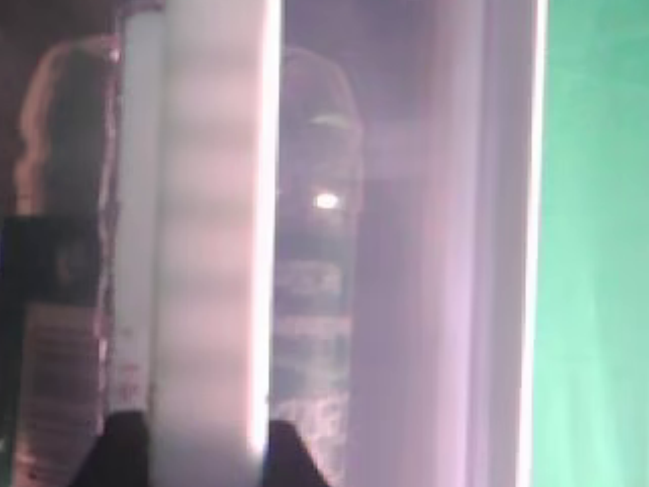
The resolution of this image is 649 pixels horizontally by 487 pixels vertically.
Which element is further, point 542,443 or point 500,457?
point 542,443

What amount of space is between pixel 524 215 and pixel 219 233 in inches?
4.28

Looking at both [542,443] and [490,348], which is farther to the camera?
[542,443]

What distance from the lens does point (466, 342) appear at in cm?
20.2

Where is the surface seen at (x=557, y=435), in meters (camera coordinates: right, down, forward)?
(0.093, 0.077, 0.424)

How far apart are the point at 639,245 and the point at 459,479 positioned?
231 mm

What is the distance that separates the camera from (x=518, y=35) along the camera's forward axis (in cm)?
19.6

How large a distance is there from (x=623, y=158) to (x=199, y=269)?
0.337 metres

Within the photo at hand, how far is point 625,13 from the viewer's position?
400mm

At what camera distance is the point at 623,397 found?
41.8 centimetres

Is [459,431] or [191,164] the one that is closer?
[191,164]

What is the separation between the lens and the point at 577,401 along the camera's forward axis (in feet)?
1.379

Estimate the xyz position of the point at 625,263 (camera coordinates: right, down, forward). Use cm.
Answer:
(11.7, 0.7, 41.0)

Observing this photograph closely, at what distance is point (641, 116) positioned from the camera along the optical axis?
0.403 metres

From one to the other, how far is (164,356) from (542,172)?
332 millimetres

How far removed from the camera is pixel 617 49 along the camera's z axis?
0.402 metres

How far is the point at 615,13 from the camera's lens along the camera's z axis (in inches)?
15.77

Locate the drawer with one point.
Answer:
(439,146)
